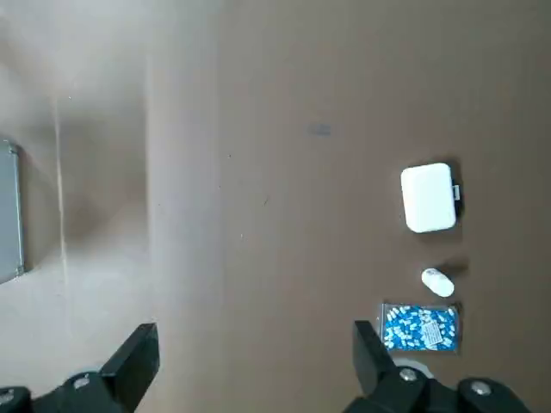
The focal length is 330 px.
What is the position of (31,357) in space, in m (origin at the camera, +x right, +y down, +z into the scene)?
(-0.471, 0.287, 0.636)

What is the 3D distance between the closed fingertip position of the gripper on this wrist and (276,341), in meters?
0.491

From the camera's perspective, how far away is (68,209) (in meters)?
0.600

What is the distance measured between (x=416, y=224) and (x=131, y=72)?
0.543m

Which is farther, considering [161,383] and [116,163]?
[161,383]

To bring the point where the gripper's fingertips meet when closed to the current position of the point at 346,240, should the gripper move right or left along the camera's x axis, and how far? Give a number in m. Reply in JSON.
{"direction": "right", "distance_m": 0.131}

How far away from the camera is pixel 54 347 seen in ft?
2.070

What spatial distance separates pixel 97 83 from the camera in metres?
0.573

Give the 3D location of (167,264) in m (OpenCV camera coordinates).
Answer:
(-0.198, 0.103, 0.602)

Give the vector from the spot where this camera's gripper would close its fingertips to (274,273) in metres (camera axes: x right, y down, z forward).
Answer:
(0.004, 0.062, 0.439)

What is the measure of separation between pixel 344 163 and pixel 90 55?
0.474m

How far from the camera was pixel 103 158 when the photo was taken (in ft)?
1.924

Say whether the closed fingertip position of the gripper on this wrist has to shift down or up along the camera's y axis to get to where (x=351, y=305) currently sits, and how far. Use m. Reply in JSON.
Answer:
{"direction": "down", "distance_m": 0.121}

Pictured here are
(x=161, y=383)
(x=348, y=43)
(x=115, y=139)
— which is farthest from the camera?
(x=161, y=383)

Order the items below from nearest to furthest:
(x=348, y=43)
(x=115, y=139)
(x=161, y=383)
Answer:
(x=348, y=43) → (x=115, y=139) → (x=161, y=383)

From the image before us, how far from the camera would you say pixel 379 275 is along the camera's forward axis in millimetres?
587

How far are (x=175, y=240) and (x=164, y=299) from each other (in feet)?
0.374

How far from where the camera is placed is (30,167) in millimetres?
595

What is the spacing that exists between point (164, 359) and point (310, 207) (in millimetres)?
394

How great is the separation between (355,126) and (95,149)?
455mm

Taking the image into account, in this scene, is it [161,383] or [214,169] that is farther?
[161,383]

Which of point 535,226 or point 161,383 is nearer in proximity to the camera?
point 535,226

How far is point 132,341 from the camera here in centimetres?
12.2

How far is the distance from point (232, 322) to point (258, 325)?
0.049 metres

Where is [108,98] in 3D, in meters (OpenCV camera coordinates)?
(-0.291, -0.190, 0.575)

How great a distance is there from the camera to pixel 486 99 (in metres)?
0.546

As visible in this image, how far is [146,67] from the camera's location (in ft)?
1.857
